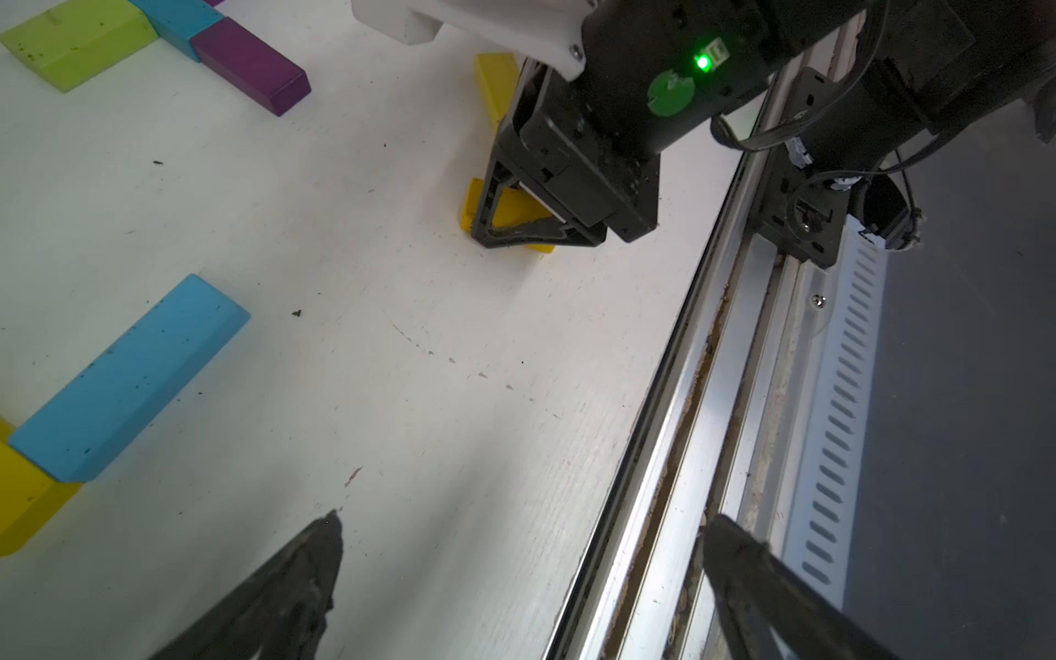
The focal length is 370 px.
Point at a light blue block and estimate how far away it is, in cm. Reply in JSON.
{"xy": [86, 424], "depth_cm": 15.1}
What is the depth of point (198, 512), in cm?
16.1
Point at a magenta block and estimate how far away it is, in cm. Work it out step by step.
Pixel: (247, 62)
Opposite edges: (235, 86), (266, 43)
Span in the image = √((266 - 235)² + (86 - 43)²) = 53 px
Physical span ≈ 3.2 cm
Distance from the camera = focal length × physical span / span in the image = 370 × 3.2 / 53 = 22.3 cm
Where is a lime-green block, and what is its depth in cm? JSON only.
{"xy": [104, 23], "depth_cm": 20.9}
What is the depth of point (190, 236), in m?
0.196
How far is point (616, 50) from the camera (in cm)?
12.4
